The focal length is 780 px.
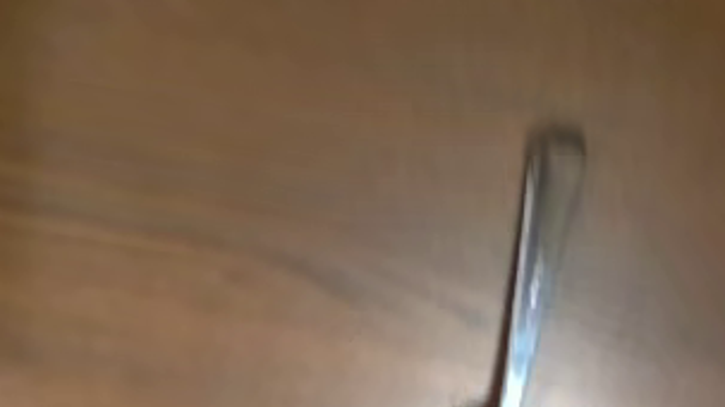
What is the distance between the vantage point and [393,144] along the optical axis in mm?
281

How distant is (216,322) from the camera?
0.302 m

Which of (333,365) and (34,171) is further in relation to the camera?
(333,365)

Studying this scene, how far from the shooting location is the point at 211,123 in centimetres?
27.9

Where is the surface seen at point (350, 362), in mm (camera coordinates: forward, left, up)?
(308, 5, -63)

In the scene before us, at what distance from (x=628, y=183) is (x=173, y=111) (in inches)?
6.57

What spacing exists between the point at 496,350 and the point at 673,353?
6.9 cm

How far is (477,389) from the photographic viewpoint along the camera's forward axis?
311mm

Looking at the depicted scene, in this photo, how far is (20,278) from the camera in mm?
297

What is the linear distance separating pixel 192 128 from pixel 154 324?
8.1cm

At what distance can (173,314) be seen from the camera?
30.2 centimetres

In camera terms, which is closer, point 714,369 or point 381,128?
point 381,128

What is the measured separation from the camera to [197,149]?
282 millimetres

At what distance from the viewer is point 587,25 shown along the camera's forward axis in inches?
10.61

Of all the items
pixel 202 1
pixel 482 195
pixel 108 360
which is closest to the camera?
pixel 202 1

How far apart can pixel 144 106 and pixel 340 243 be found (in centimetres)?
8.7

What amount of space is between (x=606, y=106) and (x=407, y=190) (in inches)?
3.01

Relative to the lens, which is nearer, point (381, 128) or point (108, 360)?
point (381, 128)

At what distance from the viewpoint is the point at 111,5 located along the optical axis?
26.7cm

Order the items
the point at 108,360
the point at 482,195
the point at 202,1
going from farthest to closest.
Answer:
the point at 108,360 → the point at 482,195 → the point at 202,1

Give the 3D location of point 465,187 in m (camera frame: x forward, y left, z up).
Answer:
(0.286, -0.037, 0.006)

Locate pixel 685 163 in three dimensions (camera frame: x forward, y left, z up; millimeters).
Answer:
(283, -117, 14)

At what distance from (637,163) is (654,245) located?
0.108 feet
